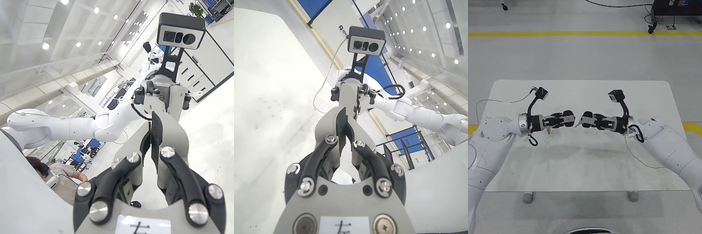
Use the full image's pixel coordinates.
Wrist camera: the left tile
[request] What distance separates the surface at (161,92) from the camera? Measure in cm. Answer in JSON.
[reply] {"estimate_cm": 20.6}
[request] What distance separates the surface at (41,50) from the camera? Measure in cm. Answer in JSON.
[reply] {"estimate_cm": 415.6}
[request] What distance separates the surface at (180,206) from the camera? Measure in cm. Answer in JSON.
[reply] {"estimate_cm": 5.6}
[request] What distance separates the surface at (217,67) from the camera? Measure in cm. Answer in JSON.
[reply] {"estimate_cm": 177.6}
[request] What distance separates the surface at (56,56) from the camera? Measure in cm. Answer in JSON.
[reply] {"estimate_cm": 479.7}
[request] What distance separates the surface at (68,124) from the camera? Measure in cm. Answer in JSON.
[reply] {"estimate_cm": 54.0}
